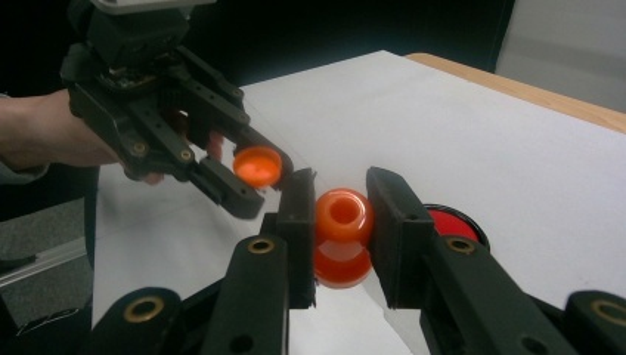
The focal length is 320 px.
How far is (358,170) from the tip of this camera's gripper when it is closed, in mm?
208

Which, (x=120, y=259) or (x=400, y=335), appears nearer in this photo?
(x=400, y=335)

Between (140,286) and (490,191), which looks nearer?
(140,286)

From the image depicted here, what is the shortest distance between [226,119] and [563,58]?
1700 millimetres

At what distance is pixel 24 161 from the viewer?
23.6 cm

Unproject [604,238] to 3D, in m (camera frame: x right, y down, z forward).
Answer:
(0.211, 0.044, 0.230)

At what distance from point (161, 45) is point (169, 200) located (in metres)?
0.17

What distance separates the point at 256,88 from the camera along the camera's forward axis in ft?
1.65

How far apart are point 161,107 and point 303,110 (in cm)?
24.7

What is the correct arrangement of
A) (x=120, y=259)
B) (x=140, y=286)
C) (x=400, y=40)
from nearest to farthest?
1. (x=140, y=286)
2. (x=120, y=259)
3. (x=400, y=40)

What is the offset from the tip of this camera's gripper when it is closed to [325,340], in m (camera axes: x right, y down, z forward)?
(-0.001, 0.089, 0.074)

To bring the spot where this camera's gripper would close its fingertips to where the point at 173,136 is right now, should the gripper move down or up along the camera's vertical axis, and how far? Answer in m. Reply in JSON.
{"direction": "up", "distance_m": 0.028}

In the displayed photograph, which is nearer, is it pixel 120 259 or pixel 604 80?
pixel 120 259

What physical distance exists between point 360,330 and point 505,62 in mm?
1752

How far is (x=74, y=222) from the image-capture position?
4.177 ft

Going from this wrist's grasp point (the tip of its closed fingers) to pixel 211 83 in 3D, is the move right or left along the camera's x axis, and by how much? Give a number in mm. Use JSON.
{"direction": "left", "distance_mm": 74}

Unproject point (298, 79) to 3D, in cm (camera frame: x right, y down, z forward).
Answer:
(-2.2, -15.8, 51.8)

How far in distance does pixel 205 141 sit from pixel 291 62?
1.580 feet

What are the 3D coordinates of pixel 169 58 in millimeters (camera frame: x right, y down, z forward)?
(-87, -72, 193)

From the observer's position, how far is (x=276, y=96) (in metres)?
0.47

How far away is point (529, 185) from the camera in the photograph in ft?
0.92

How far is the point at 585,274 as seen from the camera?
208 millimetres

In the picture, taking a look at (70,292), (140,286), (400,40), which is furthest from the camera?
(70,292)

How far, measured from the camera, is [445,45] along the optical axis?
3.406 ft

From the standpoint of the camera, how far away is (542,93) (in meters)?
0.46

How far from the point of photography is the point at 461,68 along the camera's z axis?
21.56 inches

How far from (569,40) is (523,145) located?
1422mm
